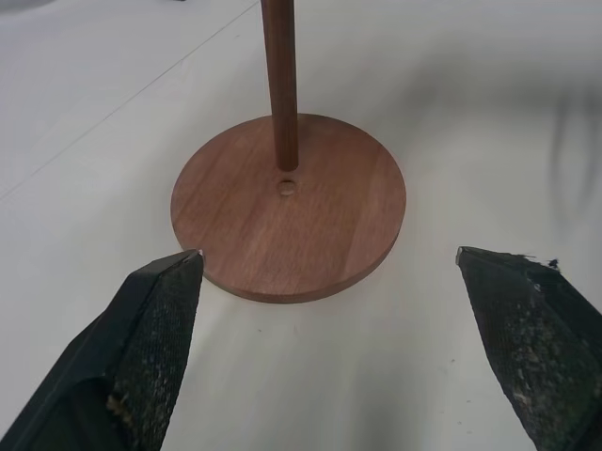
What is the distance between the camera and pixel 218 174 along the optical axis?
23.5 cm

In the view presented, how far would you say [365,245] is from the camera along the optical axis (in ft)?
0.656

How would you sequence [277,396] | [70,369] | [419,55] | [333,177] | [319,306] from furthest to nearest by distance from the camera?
[419,55] > [333,177] > [319,306] > [277,396] > [70,369]

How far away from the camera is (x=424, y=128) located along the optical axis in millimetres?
261

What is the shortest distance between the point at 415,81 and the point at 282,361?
0.238 metres

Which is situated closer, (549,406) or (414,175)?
(549,406)

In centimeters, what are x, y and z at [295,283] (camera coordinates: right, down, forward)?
(-0.3, 2.8, 18.9)

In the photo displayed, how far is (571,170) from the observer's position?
233 mm

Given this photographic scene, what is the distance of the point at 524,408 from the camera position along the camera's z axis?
2.90 inches

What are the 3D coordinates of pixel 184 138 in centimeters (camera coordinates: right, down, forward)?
(-8.5, -6.5, 27.0)

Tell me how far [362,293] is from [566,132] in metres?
0.191

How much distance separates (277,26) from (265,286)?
0.392 ft

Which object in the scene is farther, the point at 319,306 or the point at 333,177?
the point at 333,177

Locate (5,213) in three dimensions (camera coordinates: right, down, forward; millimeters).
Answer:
(-194, -9, 240)

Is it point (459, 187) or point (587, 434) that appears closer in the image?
point (587, 434)

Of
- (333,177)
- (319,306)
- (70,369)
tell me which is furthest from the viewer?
(333,177)

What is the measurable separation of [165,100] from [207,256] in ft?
0.550

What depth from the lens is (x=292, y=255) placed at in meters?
0.199

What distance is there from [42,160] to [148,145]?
0.078m

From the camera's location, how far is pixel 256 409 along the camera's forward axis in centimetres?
16.2

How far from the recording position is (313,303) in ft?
0.624

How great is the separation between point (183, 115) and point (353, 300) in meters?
0.197

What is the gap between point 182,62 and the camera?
0.334 metres
